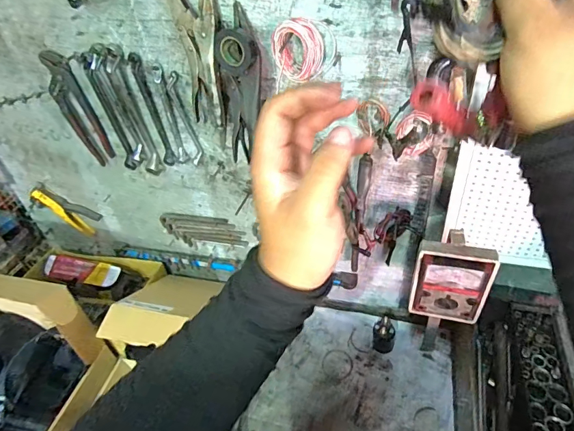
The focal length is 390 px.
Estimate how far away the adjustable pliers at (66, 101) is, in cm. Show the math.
Edge pixels: (43, 50), (106, 164)
Real span across the line of sight ≈ 25.8 cm
Span in pixels = sqrt((106 - 43)^2 + (164 - 50)^2) = 130 px
Distance from the camera = focal length * real span / span in pixels = 390 * 25.8 / 130 = 77.4 cm
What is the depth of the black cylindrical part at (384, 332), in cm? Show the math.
Edge pixels: (385, 315), (384, 354)
Real span across the line of sight ≈ 8.8 cm
Span in pixels = sqrt((385 - 384)^2 + (354 - 315)^2) = 39 px
Distance from the camera = focal length * real span / span in pixels = 390 * 8.8 / 39 = 88.0 cm
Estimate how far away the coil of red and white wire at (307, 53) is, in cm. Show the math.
Edge pixels: (301, 17), (301, 83)
Real span across the line of sight ≈ 9.7 cm
Span in pixels = 83 - 17 = 66 px
Distance from the camera = focal length * real span / span in pixels = 390 * 9.7 / 66 = 57.3 cm
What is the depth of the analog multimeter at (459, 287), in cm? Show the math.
Edge pixels: (412, 276), (490, 290)
Real span across the line of sight ≈ 13.5 cm
Span in pixels = sqrt((490 - 412)^2 + (290 - 276)^2) = 79 px
Distance from the camera = focal length * real span / span in pixels = 390 * 13.5 / 79 = 66.6 cm
